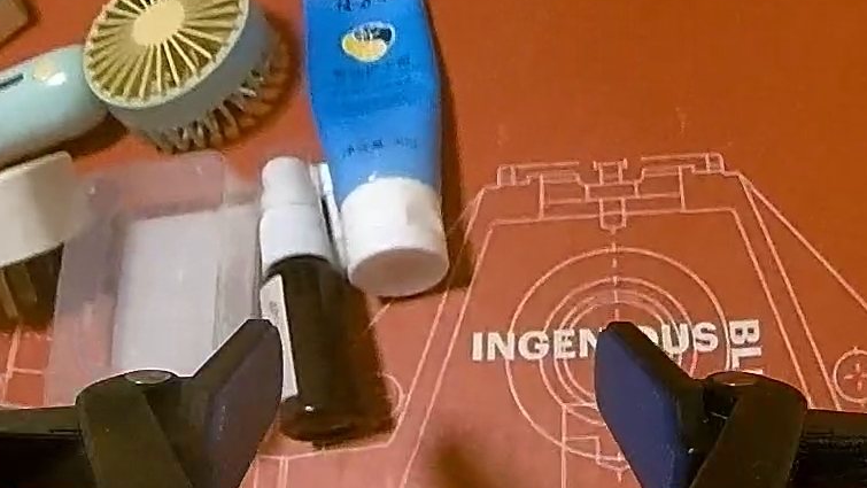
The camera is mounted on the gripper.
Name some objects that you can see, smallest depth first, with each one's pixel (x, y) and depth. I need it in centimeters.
dark spray bottle: [304, 292], 22.8 cm
clear plastic box: [163, 269], 26.1 cm

